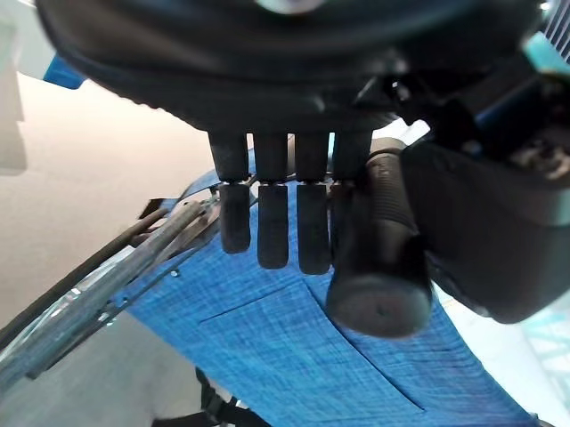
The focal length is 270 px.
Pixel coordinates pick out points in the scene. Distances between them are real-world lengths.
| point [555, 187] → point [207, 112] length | 0.07 m |
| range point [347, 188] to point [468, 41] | 0.06 m |
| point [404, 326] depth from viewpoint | 0.07 m |
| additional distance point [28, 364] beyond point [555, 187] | 0.11 m |
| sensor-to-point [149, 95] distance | 0.06 m |
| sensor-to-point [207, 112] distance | 0.07 m |
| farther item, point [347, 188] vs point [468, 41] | point [347, 188] |
